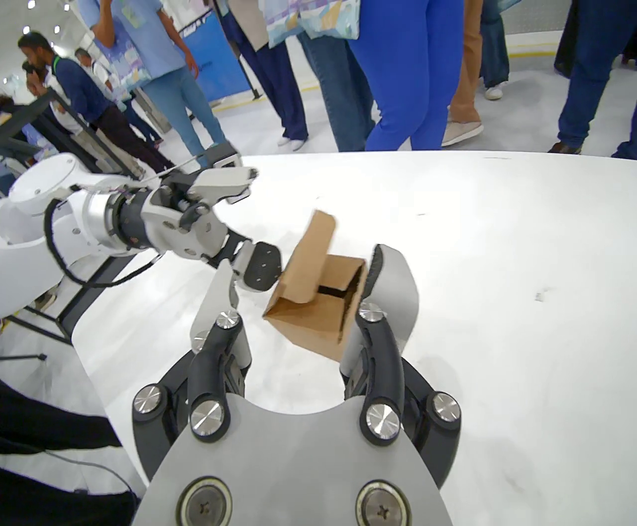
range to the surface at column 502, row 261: 24.8 cm
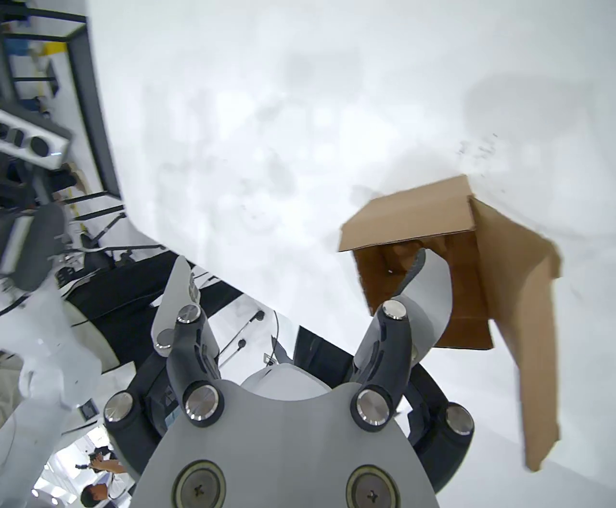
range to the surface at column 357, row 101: 20.1 cm
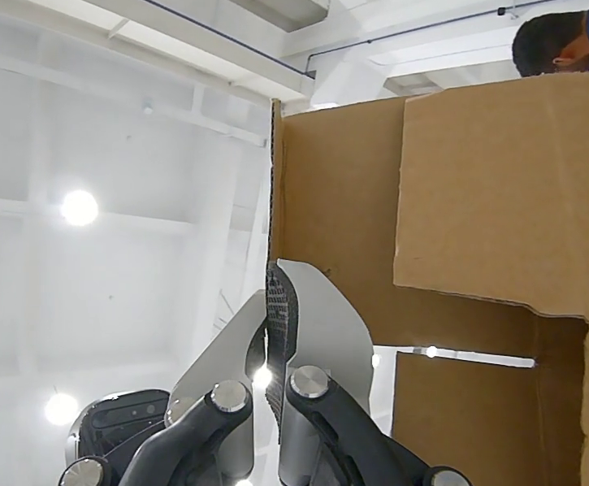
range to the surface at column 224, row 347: 10.3 cm
